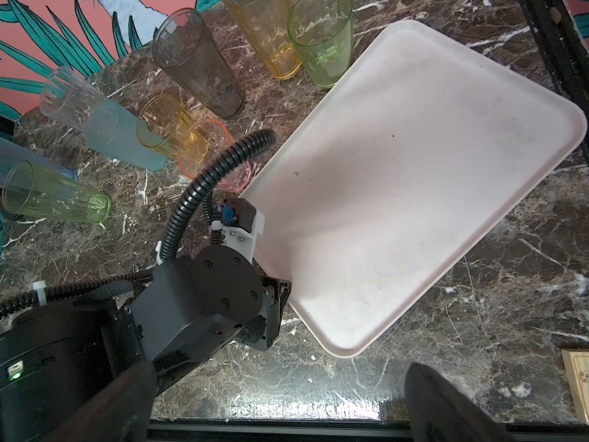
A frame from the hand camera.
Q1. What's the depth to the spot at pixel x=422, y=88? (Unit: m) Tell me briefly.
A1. The depth of the spot at pixel x=422, y=88 is 0.375 metres.

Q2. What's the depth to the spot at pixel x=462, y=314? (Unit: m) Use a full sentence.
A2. The range from the camera to the spot at pixel x=462, y=314 is 0.311 metres.

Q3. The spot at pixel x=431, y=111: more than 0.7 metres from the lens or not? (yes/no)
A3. No

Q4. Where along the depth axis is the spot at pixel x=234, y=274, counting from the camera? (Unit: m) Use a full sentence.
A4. Relative to the camera, the spot at pixel x=234, y=274 sits at a depth of 0.181 metres.

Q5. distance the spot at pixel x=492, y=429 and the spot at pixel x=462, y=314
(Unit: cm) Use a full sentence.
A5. The distance separating the spot at pixel x=492, y=429 and the spot at pixel x=462, y=314 is roughly 28.8 centimetres.

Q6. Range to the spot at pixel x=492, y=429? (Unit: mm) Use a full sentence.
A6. The estimated depth of the spot at pixel x=492, y=429 from the camera is 67 millimetres.

